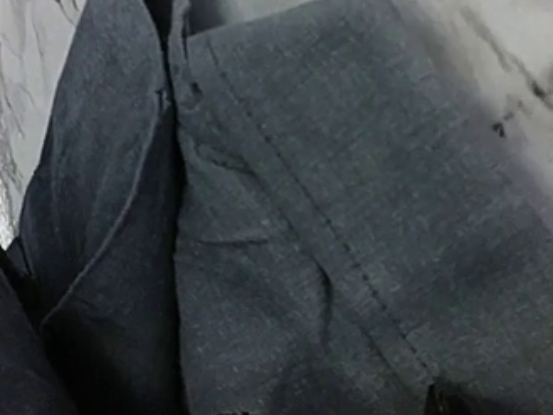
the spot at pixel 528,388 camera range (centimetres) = 8.8
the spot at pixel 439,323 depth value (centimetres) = 9.6
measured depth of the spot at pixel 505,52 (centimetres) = 9.0
